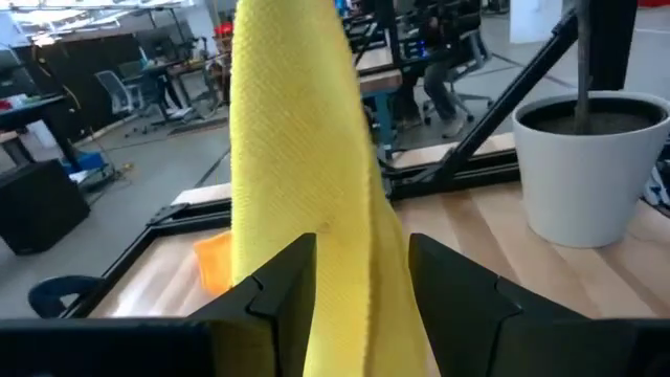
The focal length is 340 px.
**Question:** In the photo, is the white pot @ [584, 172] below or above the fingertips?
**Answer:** above

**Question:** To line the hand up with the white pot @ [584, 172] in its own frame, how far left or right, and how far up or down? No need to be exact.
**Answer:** right: 22 centimeters, down: 4 centimeters

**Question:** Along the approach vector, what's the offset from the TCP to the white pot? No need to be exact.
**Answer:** 21 centimeters

